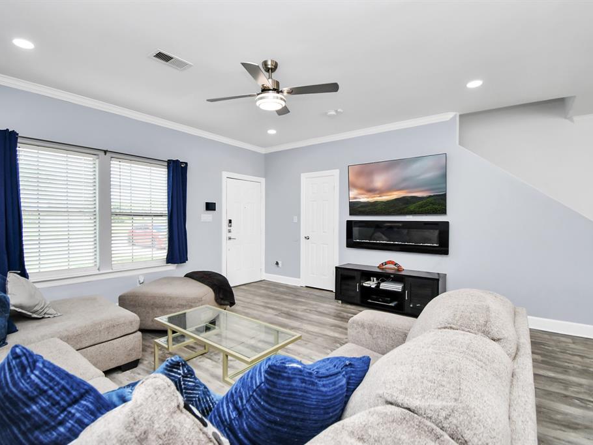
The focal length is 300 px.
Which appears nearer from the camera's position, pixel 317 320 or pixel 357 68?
pixel 357 68

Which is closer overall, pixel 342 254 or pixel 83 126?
pixel 83 126

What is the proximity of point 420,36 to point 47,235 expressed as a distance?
4.30 m

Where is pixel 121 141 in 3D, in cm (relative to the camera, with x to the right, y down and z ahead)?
(-234, -108, 403)

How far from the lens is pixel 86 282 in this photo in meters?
3.70

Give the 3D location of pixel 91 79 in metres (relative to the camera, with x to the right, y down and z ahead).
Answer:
(-2.16, -1.49, 3.15)

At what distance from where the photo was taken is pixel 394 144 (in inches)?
183

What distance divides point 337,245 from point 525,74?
3.24m

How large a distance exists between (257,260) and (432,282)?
3323 millimetres

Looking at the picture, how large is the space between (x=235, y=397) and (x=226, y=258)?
4.74 meters

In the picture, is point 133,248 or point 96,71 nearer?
point 96,71

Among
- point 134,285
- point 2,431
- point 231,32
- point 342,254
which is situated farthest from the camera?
point 342,254

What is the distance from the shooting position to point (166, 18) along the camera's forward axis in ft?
7.26

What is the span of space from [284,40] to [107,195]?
2.97 m

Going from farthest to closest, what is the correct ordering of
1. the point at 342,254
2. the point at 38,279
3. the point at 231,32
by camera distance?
1. the point at 342,254
2. the point at 38,279
3. the point at 231,32

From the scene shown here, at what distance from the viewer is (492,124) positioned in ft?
15.2

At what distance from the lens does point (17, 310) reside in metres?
2.23

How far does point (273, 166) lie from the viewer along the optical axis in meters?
6.06

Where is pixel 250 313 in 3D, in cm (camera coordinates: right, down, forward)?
(-60, 120, 398)

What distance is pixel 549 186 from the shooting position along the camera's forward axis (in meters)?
4.34

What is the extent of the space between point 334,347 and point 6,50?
3991mm

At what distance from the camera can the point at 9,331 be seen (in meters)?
2.04

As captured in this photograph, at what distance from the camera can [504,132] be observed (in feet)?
14.9
